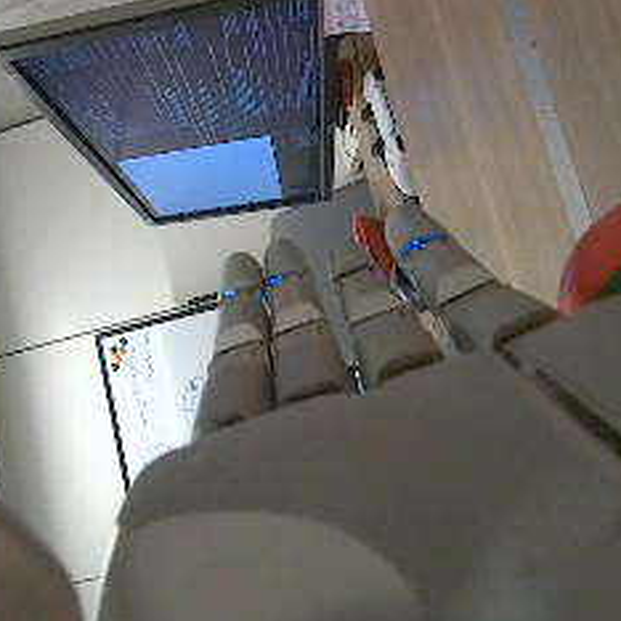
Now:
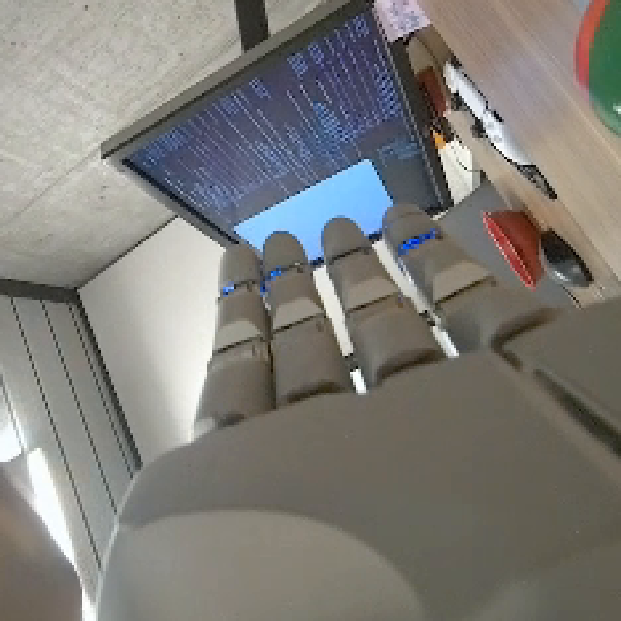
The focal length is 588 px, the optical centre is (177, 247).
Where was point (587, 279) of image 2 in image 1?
hidden
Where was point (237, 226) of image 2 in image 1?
[122, 162]
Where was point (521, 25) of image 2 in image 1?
[469, 103]
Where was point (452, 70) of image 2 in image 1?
[372, 81]
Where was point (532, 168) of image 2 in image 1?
[413, 198]
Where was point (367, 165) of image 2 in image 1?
[266, 142]
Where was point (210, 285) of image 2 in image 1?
[82, 191]
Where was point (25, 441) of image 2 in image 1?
out of view
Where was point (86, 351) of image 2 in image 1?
out of view
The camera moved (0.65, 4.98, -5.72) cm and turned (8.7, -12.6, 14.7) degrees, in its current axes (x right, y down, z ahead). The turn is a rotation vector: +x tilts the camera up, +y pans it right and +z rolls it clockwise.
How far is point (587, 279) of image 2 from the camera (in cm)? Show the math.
Same point in image 1: hidden, so can't triangulate
Estimated depth ≈ 88.9 cm
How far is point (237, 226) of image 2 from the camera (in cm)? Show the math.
Same point in image 1: (122, 162)
Lens distortion: small, but non-square pixels can throw off triangulation
Estimated depth ≈ 99.5 cm
